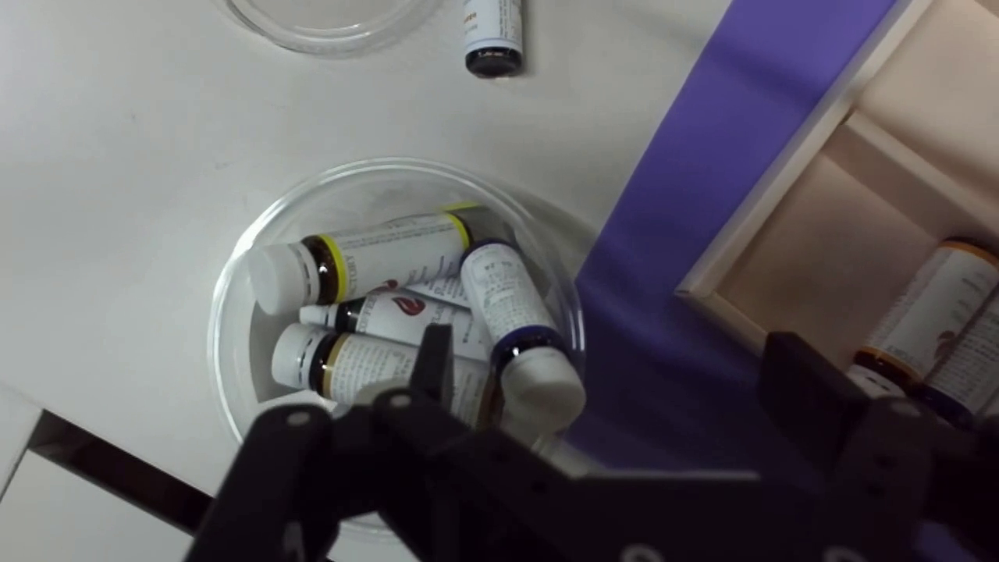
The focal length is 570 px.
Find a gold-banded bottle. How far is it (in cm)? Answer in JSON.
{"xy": [365, 366], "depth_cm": 18.8}
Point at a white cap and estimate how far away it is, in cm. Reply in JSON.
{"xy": [545, 389], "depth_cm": 15.9}
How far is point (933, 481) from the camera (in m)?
0.11
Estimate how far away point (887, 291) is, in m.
0.24
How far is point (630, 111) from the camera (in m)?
0.25
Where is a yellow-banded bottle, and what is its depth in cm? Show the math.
Position in the image: (397, 250)
Edge pixels: (251, 284), (468, 241)
Apparent span = √((468 − 251)² + (284 − 241)²) = 221 px
Physical span ≈ 7.8 cm
Depth = focal length × physical span / apparent span = 570 × 7.8 / 221 = 20.1 cm
